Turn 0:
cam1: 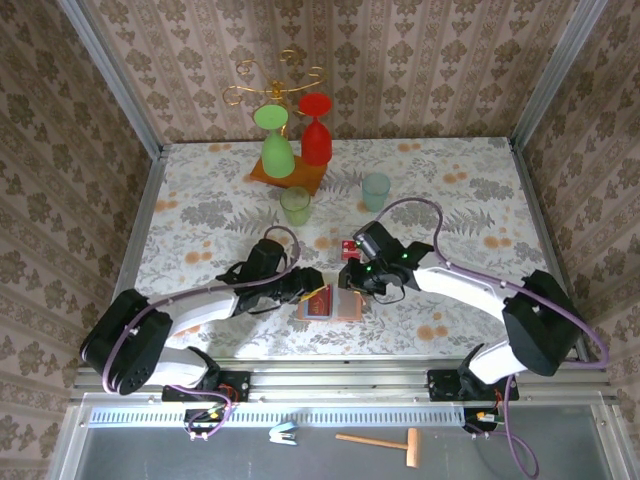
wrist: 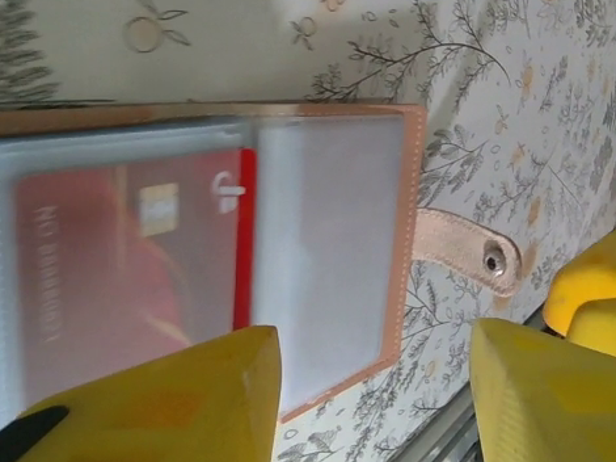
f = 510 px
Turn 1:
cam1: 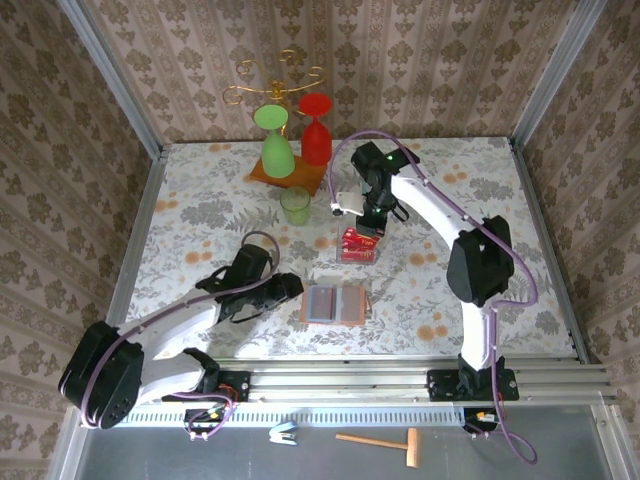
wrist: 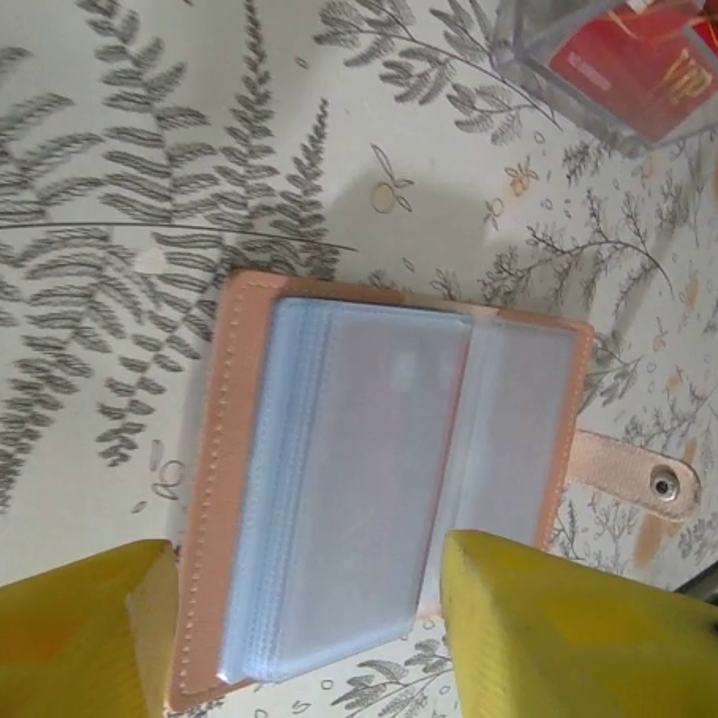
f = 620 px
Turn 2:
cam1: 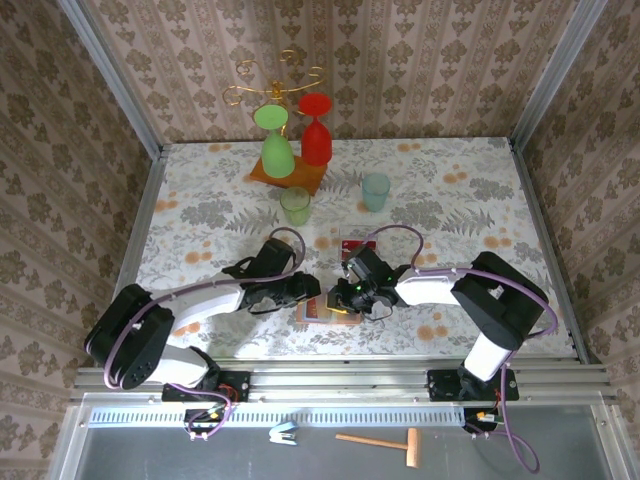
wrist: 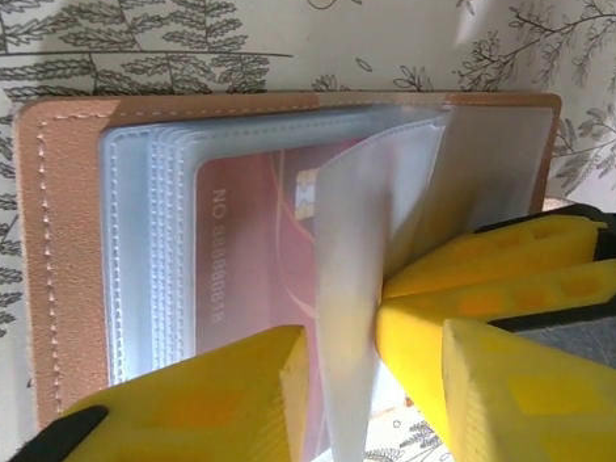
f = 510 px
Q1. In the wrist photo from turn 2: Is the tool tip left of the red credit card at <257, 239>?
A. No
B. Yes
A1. A

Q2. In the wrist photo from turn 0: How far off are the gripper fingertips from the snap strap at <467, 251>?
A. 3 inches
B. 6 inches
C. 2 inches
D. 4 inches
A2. D

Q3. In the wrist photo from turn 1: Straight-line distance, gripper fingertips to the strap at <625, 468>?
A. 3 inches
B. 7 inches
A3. B

